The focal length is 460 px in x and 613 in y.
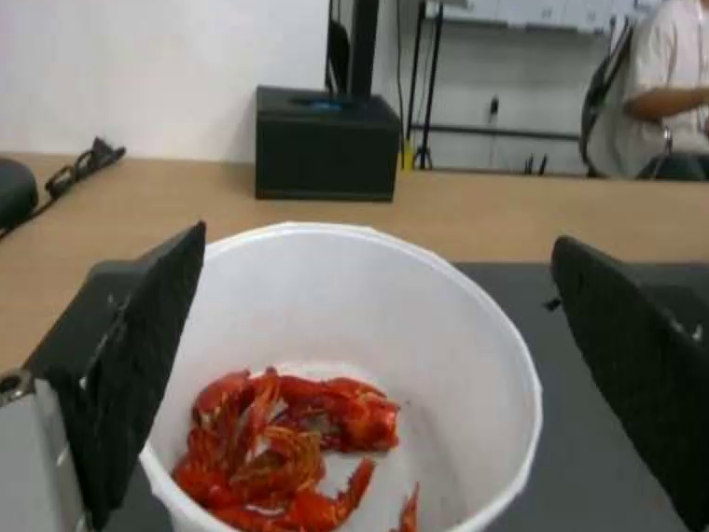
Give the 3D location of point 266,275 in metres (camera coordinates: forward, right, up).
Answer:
(0.359, -0.070, -0.006)

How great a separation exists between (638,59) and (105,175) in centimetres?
209.7

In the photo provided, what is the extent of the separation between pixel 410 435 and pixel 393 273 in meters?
0.092

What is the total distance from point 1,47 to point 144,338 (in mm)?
727

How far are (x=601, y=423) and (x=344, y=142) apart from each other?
39.8cm

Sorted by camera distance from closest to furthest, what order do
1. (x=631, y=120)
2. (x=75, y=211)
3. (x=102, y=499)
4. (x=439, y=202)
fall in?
(x=102, y=499), (x=75, y=211), (x=439, y=202), (x=631, y=120)

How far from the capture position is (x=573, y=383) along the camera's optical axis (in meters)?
0.427

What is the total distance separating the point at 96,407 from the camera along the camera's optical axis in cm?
7.8

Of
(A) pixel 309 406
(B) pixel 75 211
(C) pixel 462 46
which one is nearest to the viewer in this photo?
(A) pixel 309 406

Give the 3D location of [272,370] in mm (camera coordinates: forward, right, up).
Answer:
(331, -60, -56)

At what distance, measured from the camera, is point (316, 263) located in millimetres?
369

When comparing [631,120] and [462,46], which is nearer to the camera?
[631,120]

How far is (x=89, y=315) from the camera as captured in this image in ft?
0.284

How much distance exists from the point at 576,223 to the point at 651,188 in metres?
0.292

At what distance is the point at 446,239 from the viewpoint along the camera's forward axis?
60.6 cm

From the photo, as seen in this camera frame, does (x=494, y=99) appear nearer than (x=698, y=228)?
No

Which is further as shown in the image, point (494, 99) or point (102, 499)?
point (494, 99)

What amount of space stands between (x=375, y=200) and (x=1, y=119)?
0.558 metres

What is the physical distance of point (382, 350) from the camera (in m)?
0.356

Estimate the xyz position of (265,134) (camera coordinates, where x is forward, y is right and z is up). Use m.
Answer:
(0.601, -0.119, 0.132)

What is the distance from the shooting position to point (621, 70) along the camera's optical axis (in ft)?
6.708

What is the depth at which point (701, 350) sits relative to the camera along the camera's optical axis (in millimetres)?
81

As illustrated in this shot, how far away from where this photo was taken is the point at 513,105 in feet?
10.279
